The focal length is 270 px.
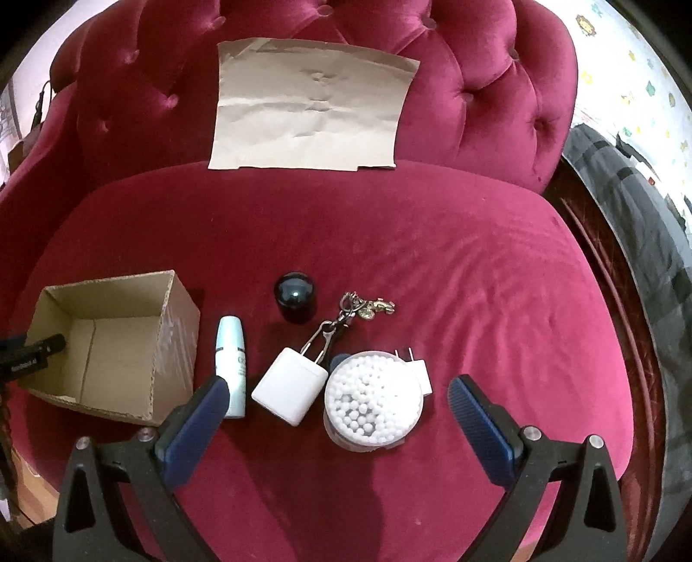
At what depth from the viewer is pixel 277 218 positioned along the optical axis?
308 mm

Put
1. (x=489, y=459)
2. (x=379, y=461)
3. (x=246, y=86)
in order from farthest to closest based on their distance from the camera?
(x=246, y=86) > (x=379, y=461) > (x=489, y=459)

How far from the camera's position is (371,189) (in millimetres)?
349

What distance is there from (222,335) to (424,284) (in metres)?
0.204

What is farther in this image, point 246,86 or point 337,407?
point 246,86

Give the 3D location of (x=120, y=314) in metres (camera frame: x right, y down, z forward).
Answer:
(-0.237, 0.016, 0.210)

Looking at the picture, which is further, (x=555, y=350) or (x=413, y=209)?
(x=413, y=209)

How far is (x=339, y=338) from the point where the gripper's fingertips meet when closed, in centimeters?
10.9

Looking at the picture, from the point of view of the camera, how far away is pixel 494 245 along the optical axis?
0.316 m

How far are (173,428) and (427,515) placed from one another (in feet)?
0.687

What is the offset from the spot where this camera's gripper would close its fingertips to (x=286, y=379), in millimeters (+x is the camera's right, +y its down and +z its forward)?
(-43, 24, 62)

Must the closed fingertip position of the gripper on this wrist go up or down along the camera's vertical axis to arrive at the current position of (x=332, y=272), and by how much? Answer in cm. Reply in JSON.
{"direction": "up", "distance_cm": 6.4}

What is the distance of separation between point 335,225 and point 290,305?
134mm

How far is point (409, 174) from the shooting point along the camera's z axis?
0.384 meters

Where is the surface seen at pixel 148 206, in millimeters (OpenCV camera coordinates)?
(-303, -146, 318)

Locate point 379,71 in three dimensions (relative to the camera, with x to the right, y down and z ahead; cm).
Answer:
(5.7, -34.3, 28.9)

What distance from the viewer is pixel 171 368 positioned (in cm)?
16.2

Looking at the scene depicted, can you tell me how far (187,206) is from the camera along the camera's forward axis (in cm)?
31.6

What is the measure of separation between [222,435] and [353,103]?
0.469m

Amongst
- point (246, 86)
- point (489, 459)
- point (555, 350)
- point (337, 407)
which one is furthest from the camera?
point (246, 86)

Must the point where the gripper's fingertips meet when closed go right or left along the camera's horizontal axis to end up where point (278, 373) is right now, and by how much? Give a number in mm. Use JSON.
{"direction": "left", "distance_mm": 49}

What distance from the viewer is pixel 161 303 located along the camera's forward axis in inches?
8.20

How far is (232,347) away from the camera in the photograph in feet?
0.674

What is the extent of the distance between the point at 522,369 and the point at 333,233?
0.265 m

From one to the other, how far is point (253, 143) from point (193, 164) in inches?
5.04

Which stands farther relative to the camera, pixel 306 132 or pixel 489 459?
pixel 306 132

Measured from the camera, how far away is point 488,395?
218 mm
